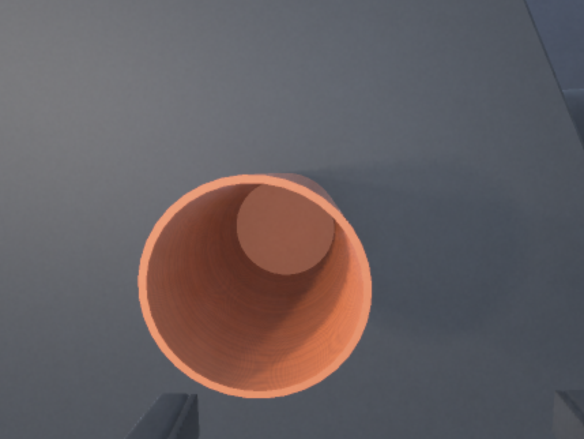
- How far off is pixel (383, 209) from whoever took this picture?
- 31.5 cm
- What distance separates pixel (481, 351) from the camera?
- 32.6 cm
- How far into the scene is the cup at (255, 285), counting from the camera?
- 30.2 cm
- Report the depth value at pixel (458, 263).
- 31.7 cm
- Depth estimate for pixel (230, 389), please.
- 22.0 cm
